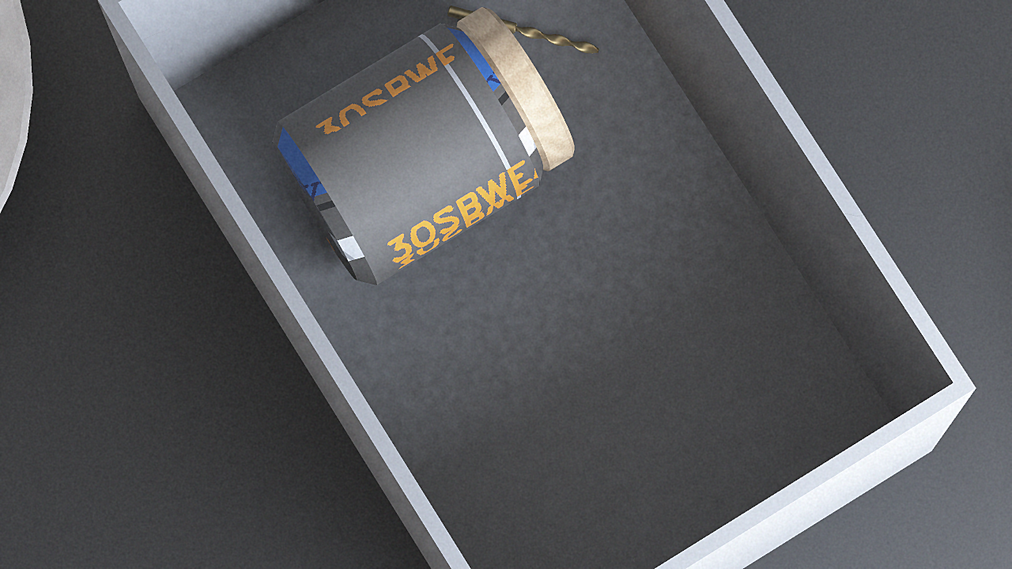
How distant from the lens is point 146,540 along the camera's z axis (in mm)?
1670

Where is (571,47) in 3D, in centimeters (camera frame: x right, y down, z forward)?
(2.7, -9.9, 170.2)

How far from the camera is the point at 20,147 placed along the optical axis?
1653mm

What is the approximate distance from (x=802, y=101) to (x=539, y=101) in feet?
0.44

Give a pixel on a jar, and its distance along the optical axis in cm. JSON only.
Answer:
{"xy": [423, 145], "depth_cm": 161.7}

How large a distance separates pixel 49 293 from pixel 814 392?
1.046 ft

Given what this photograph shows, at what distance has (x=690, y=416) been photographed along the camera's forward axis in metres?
1.67

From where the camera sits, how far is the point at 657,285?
66.31 inches

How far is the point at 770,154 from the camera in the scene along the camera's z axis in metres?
1.59

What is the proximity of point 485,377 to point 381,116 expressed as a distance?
127mm

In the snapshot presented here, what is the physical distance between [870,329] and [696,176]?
124 millimetres

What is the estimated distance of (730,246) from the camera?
5.535 feet

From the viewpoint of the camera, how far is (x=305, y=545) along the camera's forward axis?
1.67 m

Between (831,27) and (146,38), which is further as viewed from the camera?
(831,27)

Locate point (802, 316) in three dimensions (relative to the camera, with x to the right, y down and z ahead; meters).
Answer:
(0.122, 0.013, 1.682)

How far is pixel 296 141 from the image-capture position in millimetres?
1624
